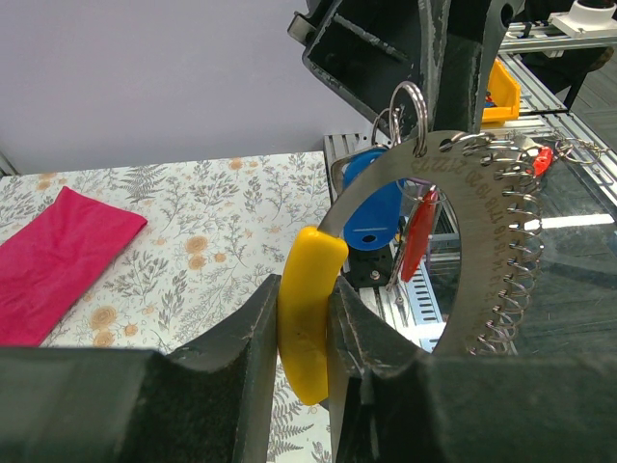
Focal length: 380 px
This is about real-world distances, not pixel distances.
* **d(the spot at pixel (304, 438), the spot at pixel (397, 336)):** 41 centimetres
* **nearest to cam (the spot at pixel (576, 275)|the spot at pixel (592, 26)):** the spot at pixel (576, 275)
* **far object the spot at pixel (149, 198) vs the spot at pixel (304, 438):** the spot at pixel (149, 198)
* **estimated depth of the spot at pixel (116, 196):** 75 centimetres
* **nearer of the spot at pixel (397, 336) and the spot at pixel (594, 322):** the spot at pixel (397, 336)
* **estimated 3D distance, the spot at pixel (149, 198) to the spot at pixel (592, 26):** 134 centimetres
